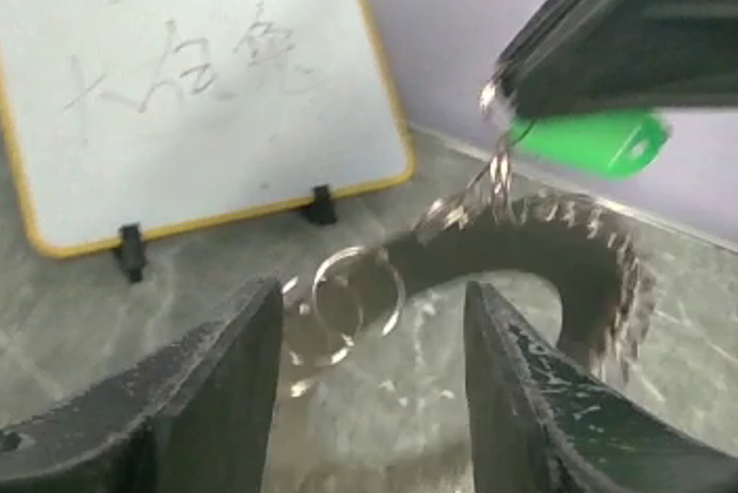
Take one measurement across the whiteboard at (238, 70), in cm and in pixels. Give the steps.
Physical size ≈ 30.1 cm
Opposite edges: (2, 123), (379, 40)
Size in the image = √((379 - 2)² + (123 - 40)²) = 386 px
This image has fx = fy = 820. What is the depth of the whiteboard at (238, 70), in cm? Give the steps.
Distance = focal length · physical size / size in the image = 820 · 30.1 / 386 = 63.9 cm
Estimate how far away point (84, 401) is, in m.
0.09
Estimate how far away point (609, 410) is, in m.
0.09
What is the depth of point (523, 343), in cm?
11.0
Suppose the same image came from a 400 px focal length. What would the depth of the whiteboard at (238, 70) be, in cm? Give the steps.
Distance = focal length · physical size / size in the image = 400 · 30.1 / 386 = 31.2 cm
